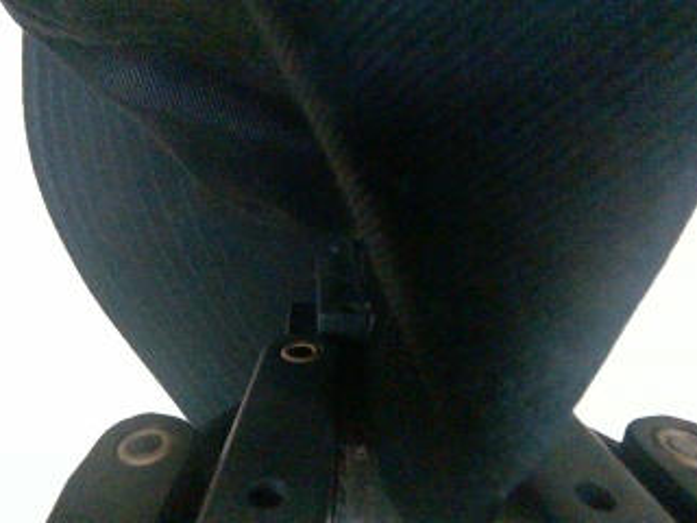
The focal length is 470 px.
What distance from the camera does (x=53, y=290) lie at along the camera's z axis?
177 millimetres

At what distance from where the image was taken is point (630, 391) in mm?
208

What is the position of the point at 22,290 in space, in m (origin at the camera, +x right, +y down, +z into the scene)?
(-0.127, 0.011, 0.176)

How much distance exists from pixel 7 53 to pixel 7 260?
77mm

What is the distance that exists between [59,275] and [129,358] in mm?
42

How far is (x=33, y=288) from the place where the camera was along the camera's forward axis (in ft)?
0.58

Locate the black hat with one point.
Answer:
(467,164)

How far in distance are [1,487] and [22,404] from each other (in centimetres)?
3.7

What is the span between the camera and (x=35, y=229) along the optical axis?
17.4 cm

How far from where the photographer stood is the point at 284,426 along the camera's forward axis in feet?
0.20

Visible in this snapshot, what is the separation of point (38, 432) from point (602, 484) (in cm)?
20.6

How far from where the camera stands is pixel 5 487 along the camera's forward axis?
185 millimetres

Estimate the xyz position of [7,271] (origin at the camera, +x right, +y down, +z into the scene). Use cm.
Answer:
(-13.2, 0.4, 17.5)

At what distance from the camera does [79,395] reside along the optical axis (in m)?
0.18

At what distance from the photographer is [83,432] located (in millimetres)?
185
